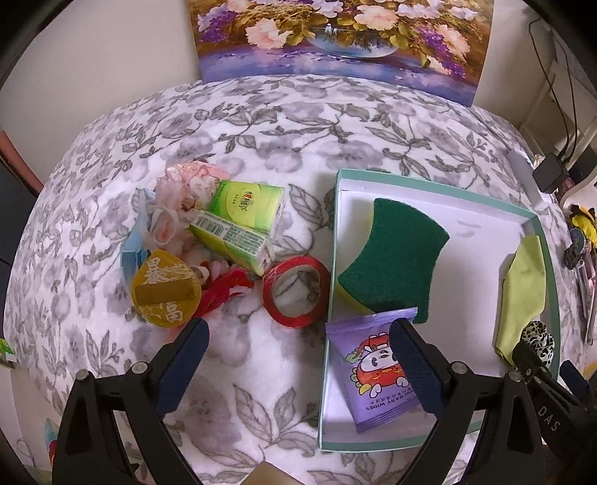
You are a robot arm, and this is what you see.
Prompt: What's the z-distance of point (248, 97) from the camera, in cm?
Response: Depth: 31.3 centimeters.

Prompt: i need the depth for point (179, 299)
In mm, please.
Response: The camera is 135 millimeters from point (179, 299).

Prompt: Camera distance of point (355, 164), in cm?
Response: Roughly 23.9 centimeters from the viewpoint.

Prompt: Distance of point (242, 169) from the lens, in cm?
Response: 24.2 centimeters from the camera.

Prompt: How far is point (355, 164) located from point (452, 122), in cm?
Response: Estimated: 24.2 centimeters.

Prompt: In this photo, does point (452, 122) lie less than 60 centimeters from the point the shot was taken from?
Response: yes

